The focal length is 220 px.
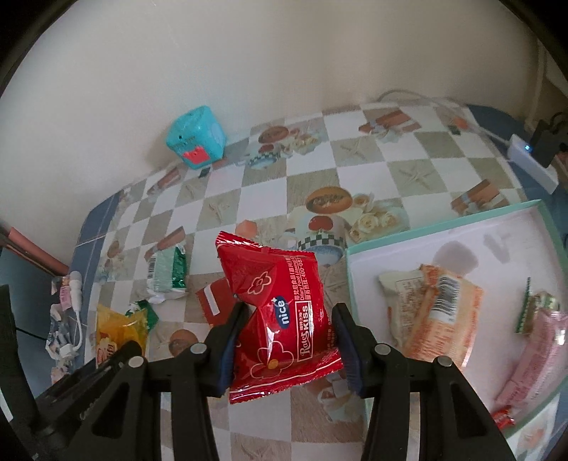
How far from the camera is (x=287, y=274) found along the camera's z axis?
0.097 metres

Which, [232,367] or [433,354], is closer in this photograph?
[232,367]

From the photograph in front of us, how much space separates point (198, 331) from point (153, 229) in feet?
0.685

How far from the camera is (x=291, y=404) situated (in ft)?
0.545

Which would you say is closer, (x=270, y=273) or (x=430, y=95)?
(x=270, y=273)

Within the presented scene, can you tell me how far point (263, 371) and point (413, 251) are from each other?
0.584 ft

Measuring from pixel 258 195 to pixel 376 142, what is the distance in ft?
0.601

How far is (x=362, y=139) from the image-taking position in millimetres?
274

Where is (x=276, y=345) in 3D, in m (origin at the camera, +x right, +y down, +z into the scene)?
(-0.005, 0.039, 0.083)

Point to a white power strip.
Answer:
(533,162)

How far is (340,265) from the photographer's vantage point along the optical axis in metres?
0.211

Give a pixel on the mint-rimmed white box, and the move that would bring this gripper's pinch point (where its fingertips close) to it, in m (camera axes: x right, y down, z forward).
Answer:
[444, 228], offset (0.151, -0.057, 0.043)

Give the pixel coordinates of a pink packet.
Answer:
[536, 351]

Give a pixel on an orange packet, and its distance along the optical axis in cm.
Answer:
[440, 312], 11.3 cm

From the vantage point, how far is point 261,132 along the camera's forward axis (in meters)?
0.346

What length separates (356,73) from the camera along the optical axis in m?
0.263

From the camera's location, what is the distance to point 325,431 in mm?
146

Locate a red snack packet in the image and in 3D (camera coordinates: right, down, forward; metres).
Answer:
(280, 316), at (-0.003, 0.027, 0.087)

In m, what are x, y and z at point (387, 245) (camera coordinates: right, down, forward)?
(0.090, -0.004, 0.185)

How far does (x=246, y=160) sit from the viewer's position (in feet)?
1.064

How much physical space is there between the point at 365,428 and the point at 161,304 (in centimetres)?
28.2
